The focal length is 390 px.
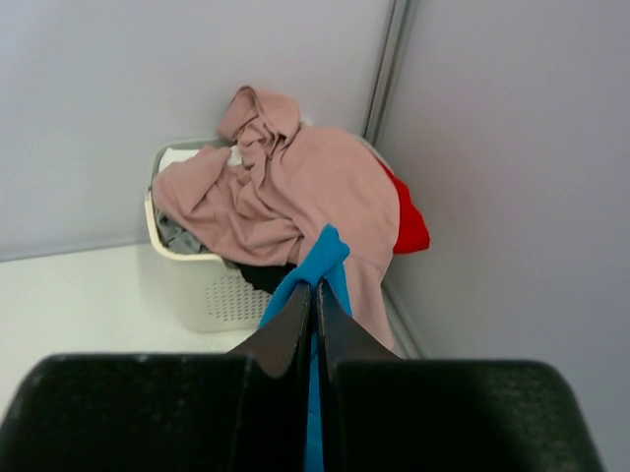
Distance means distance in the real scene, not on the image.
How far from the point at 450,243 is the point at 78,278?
602mm

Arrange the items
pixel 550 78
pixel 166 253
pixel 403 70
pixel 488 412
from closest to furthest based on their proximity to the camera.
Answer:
pixel 488 412 < pixel 550 78 < pixel 166 253 < pixel 403 70

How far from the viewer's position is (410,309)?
0.687 m

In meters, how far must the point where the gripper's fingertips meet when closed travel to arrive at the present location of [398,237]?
0.332

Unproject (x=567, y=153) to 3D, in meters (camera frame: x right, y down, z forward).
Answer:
(0.244, -0.083, 0.375)

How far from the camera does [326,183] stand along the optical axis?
477 millimetres

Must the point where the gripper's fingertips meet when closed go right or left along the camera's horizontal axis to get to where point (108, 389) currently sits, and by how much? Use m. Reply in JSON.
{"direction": "left", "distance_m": 0.017}

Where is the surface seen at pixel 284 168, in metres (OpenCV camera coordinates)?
(-0.045, -0.092, 0.508)

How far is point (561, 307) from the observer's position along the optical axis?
404 mm

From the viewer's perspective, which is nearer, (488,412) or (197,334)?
(488,412)

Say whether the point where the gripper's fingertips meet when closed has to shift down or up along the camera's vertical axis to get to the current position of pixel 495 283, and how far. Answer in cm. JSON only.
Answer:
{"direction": "down", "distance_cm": 4.1}

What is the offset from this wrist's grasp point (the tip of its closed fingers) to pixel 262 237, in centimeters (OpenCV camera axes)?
(-6.6, -1.8, 30.7)

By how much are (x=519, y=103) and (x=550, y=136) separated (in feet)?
0.176

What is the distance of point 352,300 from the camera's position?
18.38 inches

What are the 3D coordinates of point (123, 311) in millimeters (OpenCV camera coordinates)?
(-310, 115, 605)

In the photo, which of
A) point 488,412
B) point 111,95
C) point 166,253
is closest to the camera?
point 488,412

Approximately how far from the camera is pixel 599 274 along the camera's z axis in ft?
1.185

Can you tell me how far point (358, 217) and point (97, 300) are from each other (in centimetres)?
45.2

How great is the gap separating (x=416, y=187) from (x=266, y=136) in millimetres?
250

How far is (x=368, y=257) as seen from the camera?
0.445 meters

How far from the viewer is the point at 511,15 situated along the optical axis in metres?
0.410

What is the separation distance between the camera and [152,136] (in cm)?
59.3

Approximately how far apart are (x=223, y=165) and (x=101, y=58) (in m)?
0.204

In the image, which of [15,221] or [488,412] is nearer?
[488,412]

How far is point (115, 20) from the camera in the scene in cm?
47.3

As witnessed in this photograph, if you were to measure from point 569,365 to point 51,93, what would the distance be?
2.332 feet
